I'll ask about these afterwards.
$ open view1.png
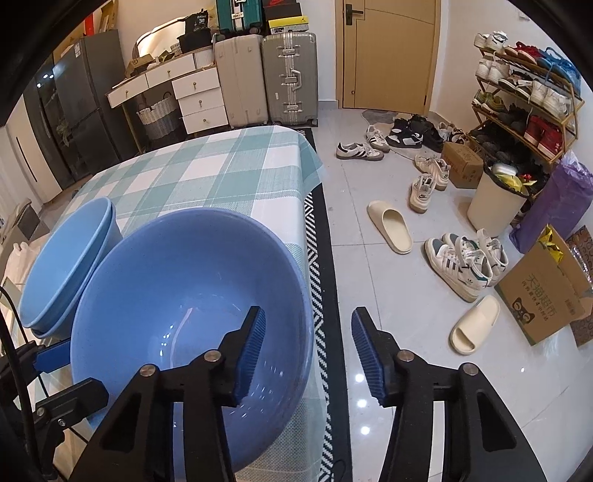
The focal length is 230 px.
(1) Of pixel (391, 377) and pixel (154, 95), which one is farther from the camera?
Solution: Pixel (154, 95)
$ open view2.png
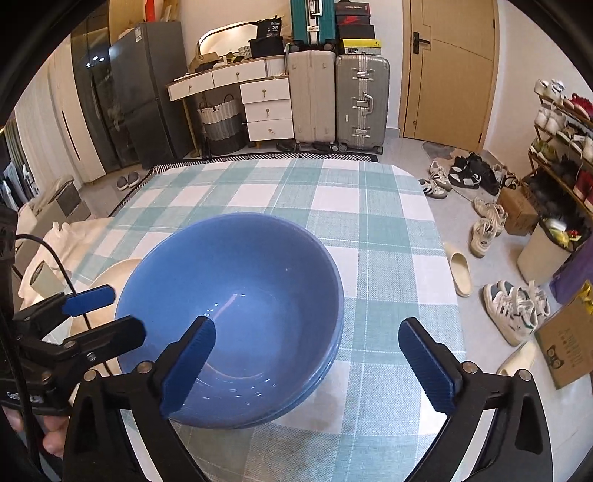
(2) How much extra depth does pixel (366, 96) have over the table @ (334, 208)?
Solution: 87.8 cm
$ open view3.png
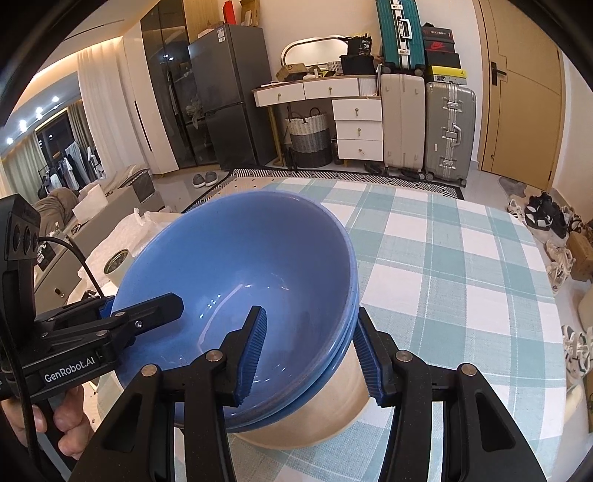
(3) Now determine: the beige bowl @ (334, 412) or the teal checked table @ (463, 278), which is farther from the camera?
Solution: The teal checked table
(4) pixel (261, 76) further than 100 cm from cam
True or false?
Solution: True
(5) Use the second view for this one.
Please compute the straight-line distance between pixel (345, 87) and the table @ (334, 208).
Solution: 142.2 cm
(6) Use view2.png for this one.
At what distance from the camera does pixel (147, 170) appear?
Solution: 185.9 cm
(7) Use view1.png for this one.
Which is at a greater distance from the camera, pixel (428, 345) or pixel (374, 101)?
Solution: Pixel (374, 101)
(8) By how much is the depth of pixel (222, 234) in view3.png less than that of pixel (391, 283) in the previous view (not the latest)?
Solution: 11.4 cm
